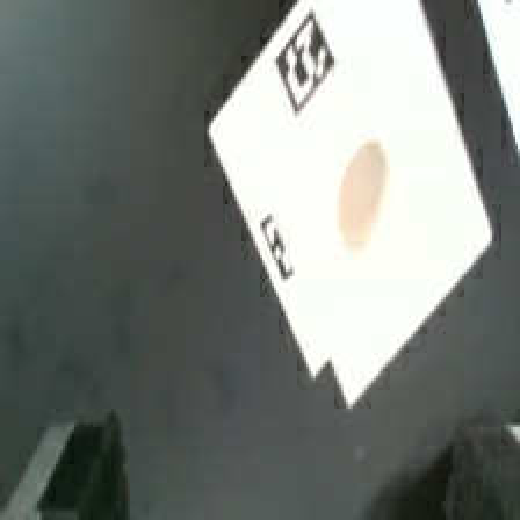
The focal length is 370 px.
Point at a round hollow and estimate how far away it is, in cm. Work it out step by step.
Pixel: (360, 193)
Endpoints: (339, 189), (379, 200)
Size in pixels = √((379 − 339)² + (200 − 189)²) = 41 px
Physical size ≈ 2.1 cm
Depth = focal length × physical size / size in pixels = 370 × 2.1 / 41 = 19.0 cm
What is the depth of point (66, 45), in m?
0.171
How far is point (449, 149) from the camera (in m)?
0.183
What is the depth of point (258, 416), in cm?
20.3
